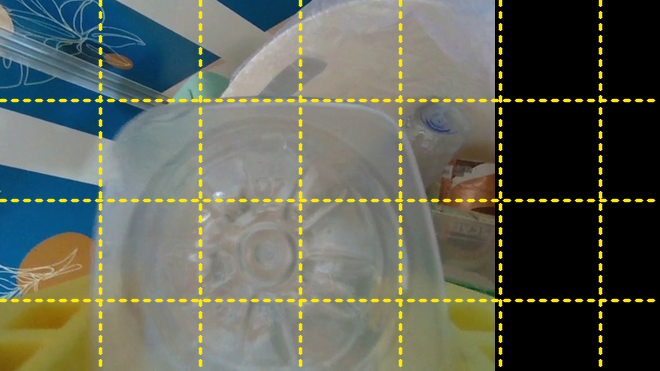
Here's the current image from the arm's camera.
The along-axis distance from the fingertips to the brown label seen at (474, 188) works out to 9 inches.
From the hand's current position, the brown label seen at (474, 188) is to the right.
